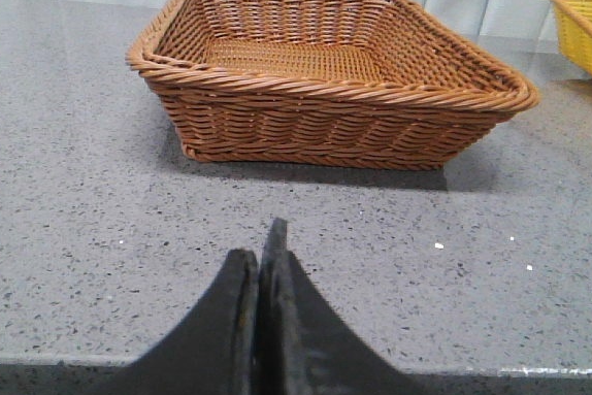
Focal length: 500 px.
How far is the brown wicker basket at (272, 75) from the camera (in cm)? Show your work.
Real span ≈ 22.9 cm
Edges: (132, 67), (531, 84)
Span in pixels = √((531 - 132)² + (84 - 67)²) = 399 px
Depth = focal length × real span / span in pixels = 500 × 22.9 / 399 = 28.7 cm
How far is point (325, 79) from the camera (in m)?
0.272
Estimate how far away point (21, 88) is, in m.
0.407
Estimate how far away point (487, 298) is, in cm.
22.7
